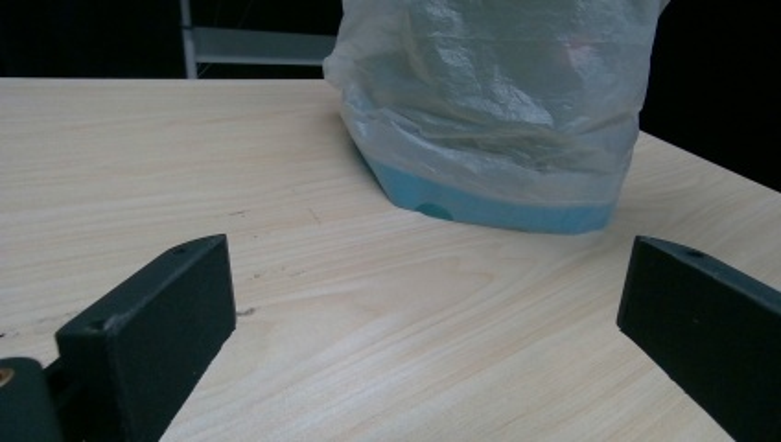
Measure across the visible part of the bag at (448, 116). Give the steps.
Real size ≈ 20.6 cm
Edges: (343, 116), (638, 116)
Size in pixels = 638 - 343 = 295 px
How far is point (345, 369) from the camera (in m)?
0.177
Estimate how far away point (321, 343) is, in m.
0.186
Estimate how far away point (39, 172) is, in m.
0.252
